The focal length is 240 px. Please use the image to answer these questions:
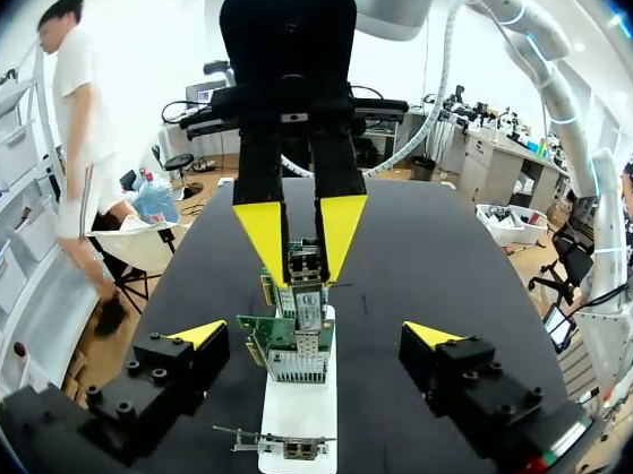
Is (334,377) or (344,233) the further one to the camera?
(334,377)

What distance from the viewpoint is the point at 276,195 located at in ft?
0.419

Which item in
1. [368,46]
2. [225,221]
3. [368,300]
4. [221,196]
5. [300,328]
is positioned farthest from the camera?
[368,46]

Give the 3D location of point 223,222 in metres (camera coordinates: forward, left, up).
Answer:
(0.491, 0.202, 0.032)

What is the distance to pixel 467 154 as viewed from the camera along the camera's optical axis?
1676 millimetres

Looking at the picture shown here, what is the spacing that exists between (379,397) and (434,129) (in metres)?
2.708

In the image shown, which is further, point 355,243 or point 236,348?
point 355,243

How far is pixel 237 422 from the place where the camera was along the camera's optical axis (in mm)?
196

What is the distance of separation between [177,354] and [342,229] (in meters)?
0.100

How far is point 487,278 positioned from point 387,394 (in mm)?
287

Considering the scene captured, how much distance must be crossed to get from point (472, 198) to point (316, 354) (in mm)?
2050

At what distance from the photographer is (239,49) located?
10.2 cm

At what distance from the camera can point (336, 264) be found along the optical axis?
0.422 ft

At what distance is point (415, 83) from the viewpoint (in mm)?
2234

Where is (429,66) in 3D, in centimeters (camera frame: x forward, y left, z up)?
(208.2, -137.2, 206.1)

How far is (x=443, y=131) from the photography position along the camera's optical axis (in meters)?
2.078

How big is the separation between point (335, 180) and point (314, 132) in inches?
1.32

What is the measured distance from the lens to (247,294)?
344 mm

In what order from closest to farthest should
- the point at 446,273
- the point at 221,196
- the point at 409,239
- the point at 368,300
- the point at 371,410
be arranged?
the point at 371,410
the point at 368,300
the point at 446,273
the point at 409,239
the point at 221,196

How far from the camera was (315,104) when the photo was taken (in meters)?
0.125

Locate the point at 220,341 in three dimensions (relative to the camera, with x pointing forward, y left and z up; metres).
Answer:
(0.090, 0.042, -0.045)

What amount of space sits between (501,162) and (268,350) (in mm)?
2025

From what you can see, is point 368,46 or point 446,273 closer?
point 446,273
